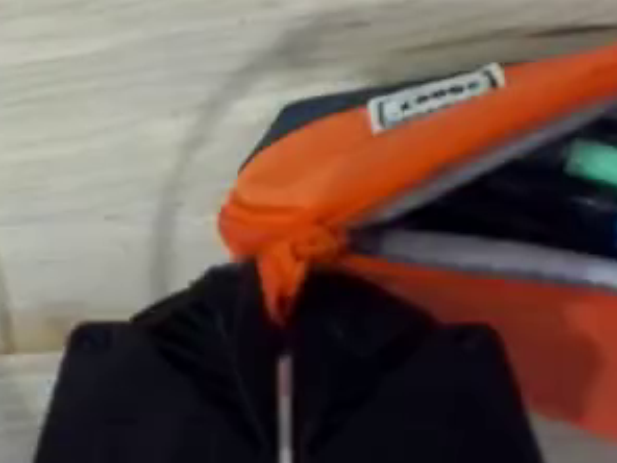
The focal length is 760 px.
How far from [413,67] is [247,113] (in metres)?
0.06

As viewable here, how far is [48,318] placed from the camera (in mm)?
277

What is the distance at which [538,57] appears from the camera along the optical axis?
0.802ft

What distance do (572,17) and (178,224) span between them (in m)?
0.15

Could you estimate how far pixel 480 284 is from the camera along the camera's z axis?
20.2 centimetres

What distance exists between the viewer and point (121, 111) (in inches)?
10.45

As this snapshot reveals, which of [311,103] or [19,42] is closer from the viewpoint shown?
[311,103]

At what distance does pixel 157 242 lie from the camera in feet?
0.88

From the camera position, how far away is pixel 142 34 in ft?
0.86

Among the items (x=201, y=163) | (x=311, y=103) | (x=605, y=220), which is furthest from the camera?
(x=201, y=163)

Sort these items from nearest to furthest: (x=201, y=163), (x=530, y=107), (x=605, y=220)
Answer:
1. (x=530, y=107)
2. (x=605, y=220)
3. (x=201, y=163)

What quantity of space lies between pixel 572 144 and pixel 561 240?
0.03m

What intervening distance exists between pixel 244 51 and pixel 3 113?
0.09 m

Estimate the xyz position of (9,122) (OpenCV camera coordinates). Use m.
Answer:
(-0.108, -0.040, 0.272)

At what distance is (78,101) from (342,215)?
0.13m

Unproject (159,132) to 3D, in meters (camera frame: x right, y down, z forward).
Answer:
(-0.052, -0.035, 0.264)

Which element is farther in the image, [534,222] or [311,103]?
[311,103]

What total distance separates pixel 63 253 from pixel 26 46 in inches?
2.95

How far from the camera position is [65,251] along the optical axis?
0.898ft

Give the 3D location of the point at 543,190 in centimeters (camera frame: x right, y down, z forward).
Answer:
(6.7, -1.2, 22.0)

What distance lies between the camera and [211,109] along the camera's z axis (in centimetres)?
26.1

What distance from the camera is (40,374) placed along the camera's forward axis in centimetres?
28.0

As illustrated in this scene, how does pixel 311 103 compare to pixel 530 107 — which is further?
pixel 311 103
